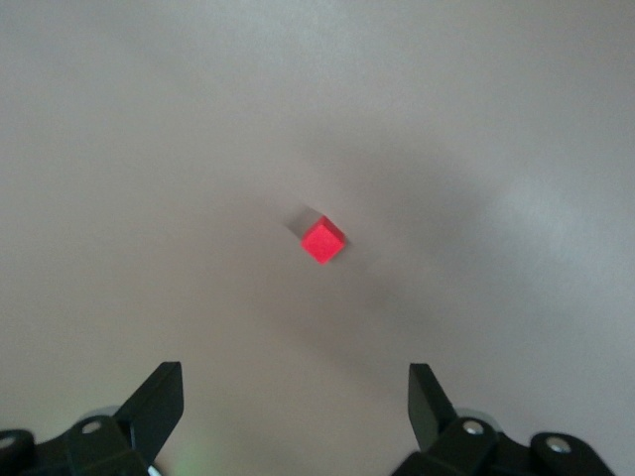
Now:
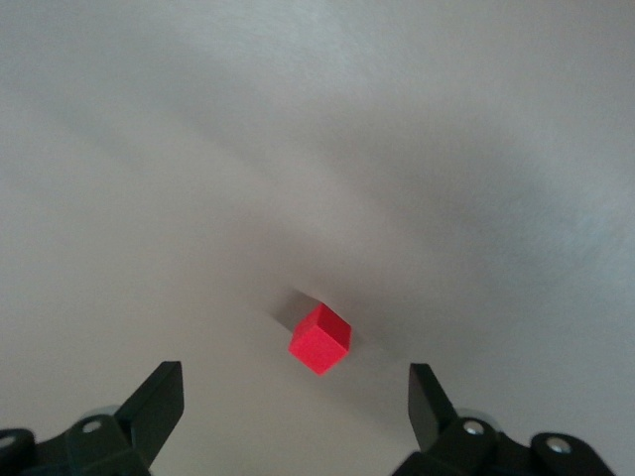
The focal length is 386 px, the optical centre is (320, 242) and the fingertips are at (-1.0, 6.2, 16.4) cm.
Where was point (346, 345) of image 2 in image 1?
[343, 242]
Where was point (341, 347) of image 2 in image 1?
[339, 243]
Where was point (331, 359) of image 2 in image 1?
[331, 251]
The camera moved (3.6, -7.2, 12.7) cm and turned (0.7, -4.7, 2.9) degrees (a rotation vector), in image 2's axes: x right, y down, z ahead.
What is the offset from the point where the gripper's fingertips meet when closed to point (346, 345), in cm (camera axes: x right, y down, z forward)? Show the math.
Match in image 1: (343, 242)
Lens distortion: small
With the camera's turn undone = (343, 242) rotated by (-0.7, 4.7, -2.9) degrees = (375, 245)
Shift in y = 245 - 345 = -100 px
Pixels from centre = 245 - 242 = 3 px
Depth = (focal length · move down - pixels from centre · move ahead) / shift = (386 · (-7.2) - 3 · 12.7) / (-100) = (-2779.2 - 38.1) / (-100) = -2817.3 / (-100) = 28.2 cm
Right of the camera = (x - centre x) · depth / focal length = (346 - 320) · 28.2 / 386 = 1.9 cm
Down from the camera = (y - centre y) · depth / focal length = (345 - 242) · 28.2 / 386 = 7.5 cm
From the fingertips = (right, down, depth) - fingertips = (1.9, 7.5, 28.2) - (-1.0, 6.2, 16.4) = (2.9, 1.3, 11.8) cm
Would closing now pinch that exact spot? no
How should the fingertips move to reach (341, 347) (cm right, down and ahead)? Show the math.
Match in image 1: (339, 243)
Lens distortion: small
With the camera's turn undone = (339, 243) rotated by (-0.7, 4.7, -2.9) degrees = (371, 246)
Shift in y = 246 - 347 = -101 px
Pixels from centre = 246 - 242 = 4 px
Depth = (focal length · move down - pixels from centre · move ahead) / shift = (386 · (-7.2) - 4 · 12.7) / (-101) = (-2779.2 - 50.8) / (-101) = -2830 / (-101) = 28.0 cm
Right of the camera = (x - centre x) · depth / focal length = (341 - 320) · 28.0 / 386 = 1.5 cm
Down from the camera = (y - centre y) · depth / focal length = (347 - 242) · 28.0 / 386 = 7.6 cm
From the fingertips = (right, down, depth) - fingertips = (1.5, 7.6, 28.0) - (-1.0, 6.2, 16.4) = (2.5, 1.4, 11.6) cm
Would closing now pinch that exact spot? no
